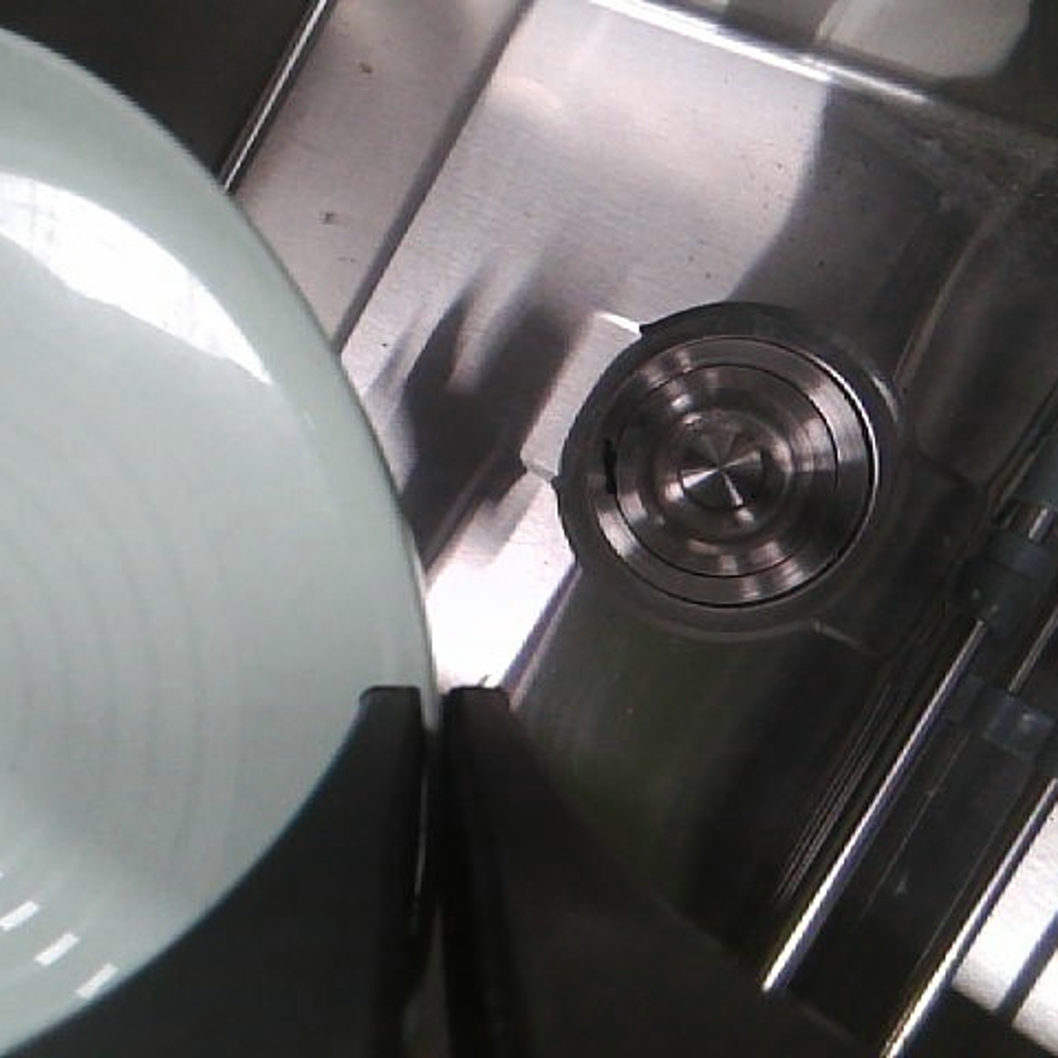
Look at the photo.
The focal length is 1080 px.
I need the width of the drain. A rough figure will do. 0.11 meters
Give me the depth of the drain. A rough figure will do. 0.42 meters
